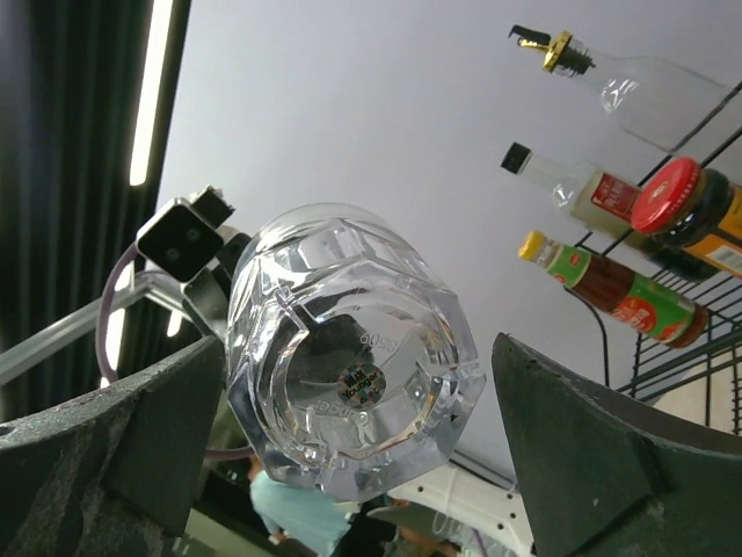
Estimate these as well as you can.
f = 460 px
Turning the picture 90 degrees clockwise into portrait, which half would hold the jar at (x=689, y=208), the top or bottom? bottom
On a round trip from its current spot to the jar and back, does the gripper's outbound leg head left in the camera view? no
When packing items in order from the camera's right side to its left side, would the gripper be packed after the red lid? yes
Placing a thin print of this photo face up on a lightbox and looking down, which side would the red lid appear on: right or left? right
